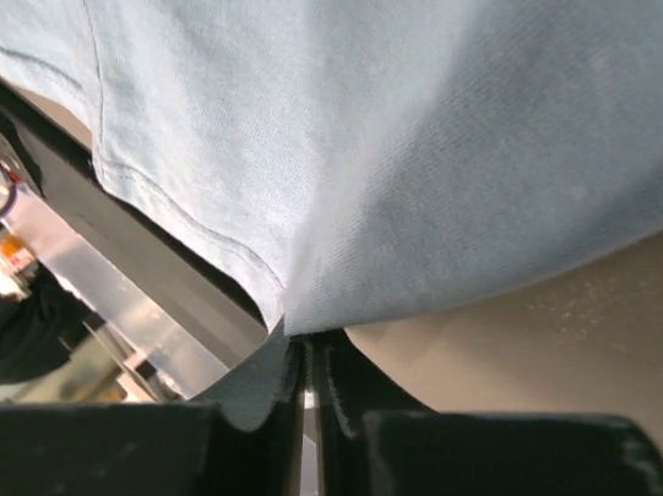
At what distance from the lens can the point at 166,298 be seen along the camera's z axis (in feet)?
1.099

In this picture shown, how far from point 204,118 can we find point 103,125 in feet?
0.168

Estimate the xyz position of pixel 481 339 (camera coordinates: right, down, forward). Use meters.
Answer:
(0.041, 0.025, 0.132)

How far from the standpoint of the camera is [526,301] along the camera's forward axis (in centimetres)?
11.2

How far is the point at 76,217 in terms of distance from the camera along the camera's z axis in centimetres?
35.2

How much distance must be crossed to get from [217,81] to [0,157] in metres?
0.345

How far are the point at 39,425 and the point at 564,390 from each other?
0.399 feet

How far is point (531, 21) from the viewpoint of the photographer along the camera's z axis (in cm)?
6.7

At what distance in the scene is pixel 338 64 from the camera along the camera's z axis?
0.318ft

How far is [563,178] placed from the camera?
81 mm

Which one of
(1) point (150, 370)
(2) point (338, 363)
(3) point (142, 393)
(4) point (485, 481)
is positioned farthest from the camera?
(3) point (142, 393)

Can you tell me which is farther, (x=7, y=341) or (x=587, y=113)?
(x=7, y=341)

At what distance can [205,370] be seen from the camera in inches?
16.84

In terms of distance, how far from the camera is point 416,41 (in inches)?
3.24

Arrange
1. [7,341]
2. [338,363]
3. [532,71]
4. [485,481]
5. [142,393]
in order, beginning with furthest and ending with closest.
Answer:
[7,341] → [142,393] → [338,363] → [532,71] → [485,481]

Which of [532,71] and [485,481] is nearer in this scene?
[485,481]

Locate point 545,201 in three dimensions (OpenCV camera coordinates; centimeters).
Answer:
(3.8, -0.8, 8.5)

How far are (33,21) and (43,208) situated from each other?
31.6cm

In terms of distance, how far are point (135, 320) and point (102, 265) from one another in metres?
0.108

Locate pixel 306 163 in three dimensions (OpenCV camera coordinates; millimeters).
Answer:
(-6, -22, 124)

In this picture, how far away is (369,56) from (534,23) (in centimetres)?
3.3

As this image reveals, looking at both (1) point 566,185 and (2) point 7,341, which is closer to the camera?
(1) point 566,185

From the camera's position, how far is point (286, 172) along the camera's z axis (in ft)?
0.431
